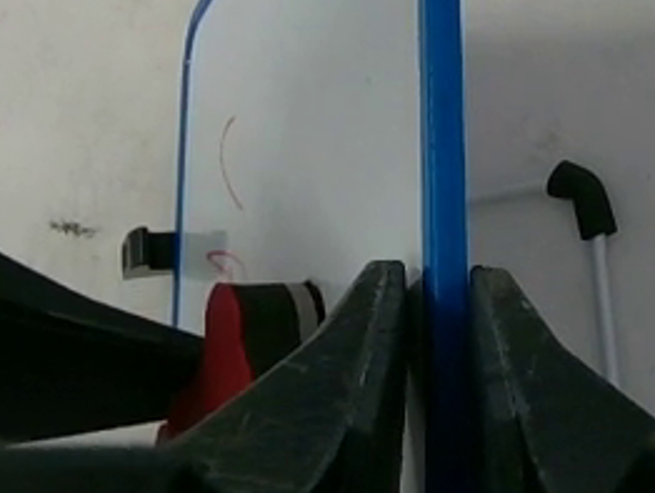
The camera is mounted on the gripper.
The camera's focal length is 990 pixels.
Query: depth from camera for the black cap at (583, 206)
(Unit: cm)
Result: 27.9
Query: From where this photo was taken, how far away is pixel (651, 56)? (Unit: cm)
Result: 27.5
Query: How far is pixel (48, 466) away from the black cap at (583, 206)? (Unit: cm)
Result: 25.7
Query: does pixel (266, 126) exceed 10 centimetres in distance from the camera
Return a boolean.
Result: true
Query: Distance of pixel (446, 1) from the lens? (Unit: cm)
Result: 14.5
